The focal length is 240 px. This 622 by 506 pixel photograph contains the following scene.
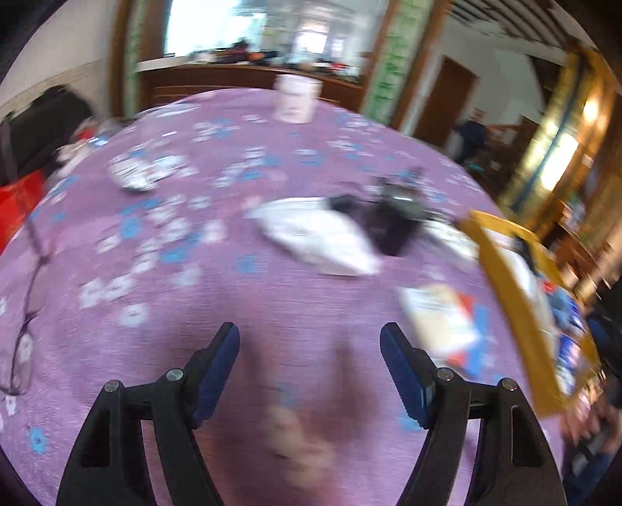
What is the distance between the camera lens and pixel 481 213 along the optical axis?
12.05 inches

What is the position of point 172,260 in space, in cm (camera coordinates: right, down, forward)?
(-10.9, -0.2, 16.7)

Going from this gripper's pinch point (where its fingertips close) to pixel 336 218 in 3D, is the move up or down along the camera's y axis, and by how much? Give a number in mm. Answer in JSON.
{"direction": "up", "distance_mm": 69}

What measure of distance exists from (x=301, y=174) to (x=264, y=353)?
9.37 inches

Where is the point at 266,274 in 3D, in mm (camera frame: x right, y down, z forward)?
(-34, 9, 184)

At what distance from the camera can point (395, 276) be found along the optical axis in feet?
0.713

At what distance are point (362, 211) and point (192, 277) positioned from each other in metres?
0.201

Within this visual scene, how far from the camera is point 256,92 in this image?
19.55 inches

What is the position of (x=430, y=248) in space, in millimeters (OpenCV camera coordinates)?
(146, -16, 264)

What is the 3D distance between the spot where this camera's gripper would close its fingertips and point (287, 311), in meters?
0.040

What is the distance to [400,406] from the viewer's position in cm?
13.3

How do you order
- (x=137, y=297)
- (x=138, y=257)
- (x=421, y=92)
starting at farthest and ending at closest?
(x=421, y=92) > (x=138, y=257) > (x=137, y=297)

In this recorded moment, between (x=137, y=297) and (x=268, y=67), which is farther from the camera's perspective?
(x=268, y=67)

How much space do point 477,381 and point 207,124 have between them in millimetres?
551

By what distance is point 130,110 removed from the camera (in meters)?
0.970

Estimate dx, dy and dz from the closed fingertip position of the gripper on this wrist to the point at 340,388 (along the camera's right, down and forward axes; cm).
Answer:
(2.0, 4.5, 0.7)

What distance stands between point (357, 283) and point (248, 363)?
0.111 m

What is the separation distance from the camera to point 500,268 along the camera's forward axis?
23.7cm

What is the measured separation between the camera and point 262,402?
12.1 centimetres

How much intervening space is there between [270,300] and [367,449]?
123mm

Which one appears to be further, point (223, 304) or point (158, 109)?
point (158, 109)

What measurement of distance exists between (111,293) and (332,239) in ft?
0.583

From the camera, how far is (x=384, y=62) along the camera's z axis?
92.3cm

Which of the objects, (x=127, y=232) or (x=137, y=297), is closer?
(x=137, y=297)

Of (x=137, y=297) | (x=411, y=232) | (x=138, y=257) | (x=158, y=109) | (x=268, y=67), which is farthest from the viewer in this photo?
(x=268, y=67)

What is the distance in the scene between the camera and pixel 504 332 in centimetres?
20.1

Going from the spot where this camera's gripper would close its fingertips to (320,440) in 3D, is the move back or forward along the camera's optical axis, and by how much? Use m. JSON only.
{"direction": "back", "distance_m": 0.020}
